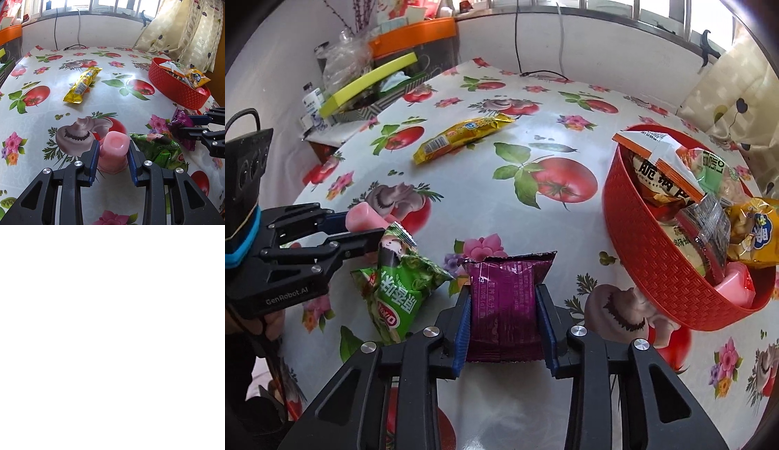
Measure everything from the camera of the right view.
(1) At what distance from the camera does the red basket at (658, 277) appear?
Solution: 10.8 cm
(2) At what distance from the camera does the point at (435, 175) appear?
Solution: 21.6 cm
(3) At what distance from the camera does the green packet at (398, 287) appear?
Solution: 11.3 cm
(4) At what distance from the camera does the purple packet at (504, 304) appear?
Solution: 10.6 cm
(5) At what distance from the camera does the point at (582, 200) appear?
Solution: 18.3 cm
